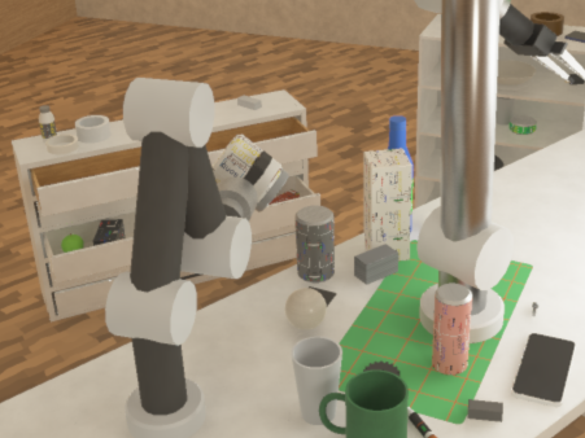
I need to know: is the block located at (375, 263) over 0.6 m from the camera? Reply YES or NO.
YES.
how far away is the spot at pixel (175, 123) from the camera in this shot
Estimated at 1.12 m.
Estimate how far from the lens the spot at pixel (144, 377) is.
Estimated at 1.21 m.
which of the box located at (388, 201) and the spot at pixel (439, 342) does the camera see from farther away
The box located at (388, 201), it's more distant.
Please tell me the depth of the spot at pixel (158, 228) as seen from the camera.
Depth: 1.15 m.
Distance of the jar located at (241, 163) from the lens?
Somewhere near 1.45 m.
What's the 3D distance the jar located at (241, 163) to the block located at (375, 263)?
It's about 0.29 m.
